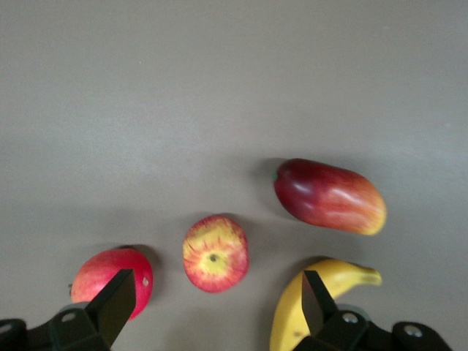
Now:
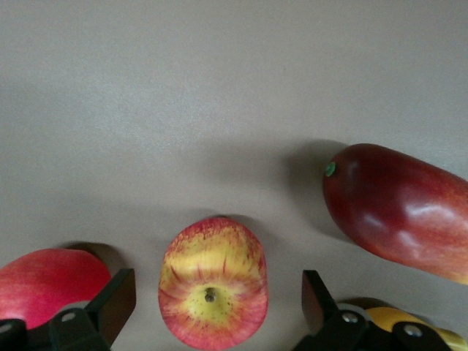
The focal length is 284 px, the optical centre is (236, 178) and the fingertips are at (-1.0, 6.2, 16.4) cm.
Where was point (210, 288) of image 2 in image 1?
[212, 254]
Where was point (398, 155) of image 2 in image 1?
[312, 163]
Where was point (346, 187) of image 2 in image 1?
[286, 186]
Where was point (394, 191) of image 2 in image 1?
[311, 184]
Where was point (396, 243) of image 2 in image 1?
[318, 214]
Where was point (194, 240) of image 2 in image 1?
[200, 229]
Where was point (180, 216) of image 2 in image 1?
[189, 219]
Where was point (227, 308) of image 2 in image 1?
[223, 264]
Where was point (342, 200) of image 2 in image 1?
[285, 194]
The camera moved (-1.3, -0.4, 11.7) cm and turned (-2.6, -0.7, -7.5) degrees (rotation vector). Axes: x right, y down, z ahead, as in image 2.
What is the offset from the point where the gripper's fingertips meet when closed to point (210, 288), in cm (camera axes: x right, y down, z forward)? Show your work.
Same point in image 1: (212, 254)
Lens distortion: small
With the camera's turn undone = (212, 254) rotated by (2.6, 0.7, 7.5) degrees = (207, 237)
Parallax in y = 237 - 288 = -51 px
Pixels from centre = 237 - 178 = 59 px
Depth = (focal length × move down - pixels from centre × move ahead) / parallax = (284 × (-0.4) - 59 × 11.7) / (-51) = (-113.6 - 690.3) / (-51) = -803.9 / (-51) = 15.8 cm
Right of the camera = (x - centre x) × depth / focal length = (210 - 236) × 15.8 / 284 = -1.4 cm
Down from the camera = (y - centre y) × depth / focal length = (288 - 178) × 15.8 / 284 = 6.1 cm
Offset = (right, down, depth) - fingertips = (-1.4, 6.1, 15.8) - (-1.0, 6.2, 16.4) = (-0.4, -0.1, -0.6) cm
If I closed now, would that point be between the fingertips? yes
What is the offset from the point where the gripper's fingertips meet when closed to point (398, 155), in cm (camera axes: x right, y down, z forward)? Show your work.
Same point in image 1: (312, 163)
Lens distortion: small
With the camera's turn undone = (312, 163) rotated by (2.6, 0.7, 7.5) degrees = (318, 160)
Parallax in x = 318 - 398 = -80 px
Pixels from centre = 318 - 236 = 82 px
Depth = (focal length × move right - pixels from centre × move ahead) / parallax = (284 × (-1.3) - 82 × 11.7) / (-80) = (-369.2 - 959.4) / (-80) = -1328.6 / (-80) = 16.6 cm
Right of the camera = (x - centre x) × depth / focal length = (398 - 236) × 16.6 / 284 = 9.5 cm
Down from the camera = (y - centre y) × depth / focal length = (155 - 178) × 16.6 / 284 = -1.3 cm
Offset = (right, down, depth) - fingertips = (9.5, -1.3, 16.6) - (-1.0, 6.2, 16.4) = (10.5, -7.5, 0.2) cm
If I closed now, would that point be between the fingertips? no
